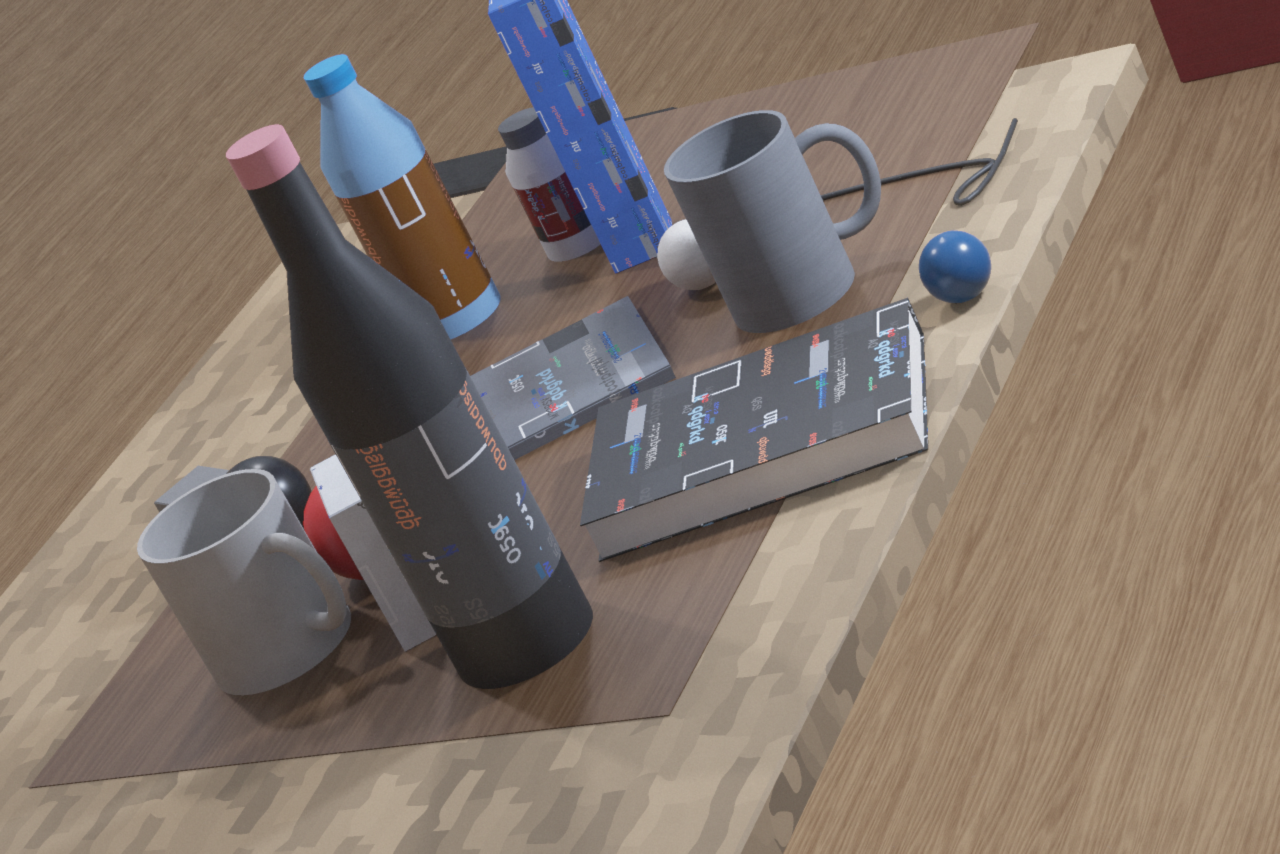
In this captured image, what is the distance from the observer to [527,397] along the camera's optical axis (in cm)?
172.6

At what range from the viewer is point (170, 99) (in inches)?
228.14

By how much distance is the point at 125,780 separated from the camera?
5.116 feet

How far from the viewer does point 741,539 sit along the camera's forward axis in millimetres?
1497

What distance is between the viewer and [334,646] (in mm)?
1583

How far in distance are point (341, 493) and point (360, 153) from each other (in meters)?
0.35

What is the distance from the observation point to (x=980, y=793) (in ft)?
9.10

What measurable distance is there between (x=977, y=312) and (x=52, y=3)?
555.1cm

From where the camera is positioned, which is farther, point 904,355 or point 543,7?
point 543,7

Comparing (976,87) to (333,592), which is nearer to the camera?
(333,592)

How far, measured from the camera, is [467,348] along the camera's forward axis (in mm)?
1847

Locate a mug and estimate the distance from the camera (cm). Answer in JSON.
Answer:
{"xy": [245, 582], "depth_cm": 154.6}

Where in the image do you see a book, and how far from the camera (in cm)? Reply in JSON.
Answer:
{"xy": [757, 430], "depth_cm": 153.5}

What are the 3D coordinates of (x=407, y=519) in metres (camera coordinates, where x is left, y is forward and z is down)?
(0.113, 1.428, 0.045)

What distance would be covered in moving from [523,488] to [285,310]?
619mm

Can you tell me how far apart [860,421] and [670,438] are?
121mm

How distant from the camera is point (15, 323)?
5060mm

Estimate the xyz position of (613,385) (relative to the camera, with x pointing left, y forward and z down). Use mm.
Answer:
(15, 1691, -24)

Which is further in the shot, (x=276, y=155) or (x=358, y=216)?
(x=358, y=216)
